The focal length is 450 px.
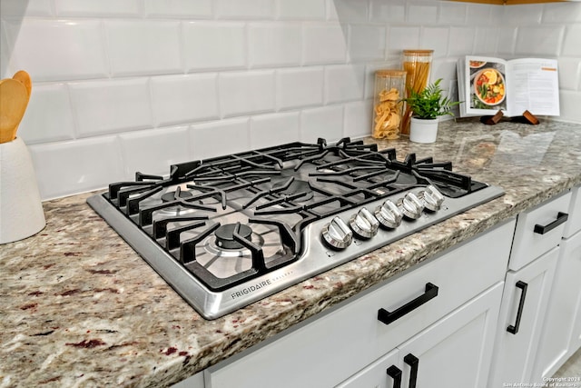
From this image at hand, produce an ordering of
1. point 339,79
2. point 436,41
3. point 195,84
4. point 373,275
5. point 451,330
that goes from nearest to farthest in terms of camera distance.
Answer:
point 373,275 → point 451,330 → point 195,84 → point 339,79 → point 436,41

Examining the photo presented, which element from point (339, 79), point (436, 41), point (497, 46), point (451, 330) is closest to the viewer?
point (451, 330)

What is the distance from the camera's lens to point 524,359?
1.36 m

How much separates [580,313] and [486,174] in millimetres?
801

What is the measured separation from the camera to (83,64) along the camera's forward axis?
1.00m

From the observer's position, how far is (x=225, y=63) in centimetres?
121

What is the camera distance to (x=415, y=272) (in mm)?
850

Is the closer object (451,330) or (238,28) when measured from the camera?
(451,330)

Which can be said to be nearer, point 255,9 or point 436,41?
point 255,9

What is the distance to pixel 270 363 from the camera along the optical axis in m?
0.65

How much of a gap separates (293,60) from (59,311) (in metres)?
0.98

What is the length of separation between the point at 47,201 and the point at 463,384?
43.3 inches

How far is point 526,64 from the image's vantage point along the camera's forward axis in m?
1.93

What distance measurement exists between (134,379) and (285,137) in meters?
1.00

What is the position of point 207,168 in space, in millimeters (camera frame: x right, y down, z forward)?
(-208, -64, 1116)

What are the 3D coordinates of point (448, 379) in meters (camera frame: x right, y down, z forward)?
(0.38, 0.44, 1.06)

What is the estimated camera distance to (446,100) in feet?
5.04

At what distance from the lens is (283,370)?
0.68m

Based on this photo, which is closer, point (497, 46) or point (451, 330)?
point (451, 330)

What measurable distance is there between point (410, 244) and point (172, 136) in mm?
688

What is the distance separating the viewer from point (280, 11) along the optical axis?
50.0 inches

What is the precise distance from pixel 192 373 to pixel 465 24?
1811mm

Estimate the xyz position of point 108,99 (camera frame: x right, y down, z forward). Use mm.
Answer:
(-429, -223, 1053)
